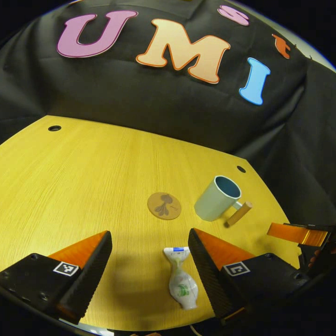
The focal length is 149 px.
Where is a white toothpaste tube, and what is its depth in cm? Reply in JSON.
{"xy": [182, 280], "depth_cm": 17.2}
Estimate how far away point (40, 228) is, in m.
0.193
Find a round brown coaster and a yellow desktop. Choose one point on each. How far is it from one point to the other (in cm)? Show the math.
Round brown coaster: pixel (164, 205), depth: about 32.3 cm
Yellow desktop: pixel (62, 186), depth: about 28.7 cm
Offset in the image plane: about 22.8 cm
Depth offset = 32.3 - 28.7 = 3.6 cm
Total distance = sqrt(offset in the image plane^2 + depth offset^2) = sqrt(22.8^2 + 3.6^2) = 23.1 cm
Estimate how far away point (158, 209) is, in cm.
31.3
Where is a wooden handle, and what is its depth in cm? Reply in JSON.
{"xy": [238, 214], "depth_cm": 26.8}
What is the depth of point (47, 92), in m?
0.452
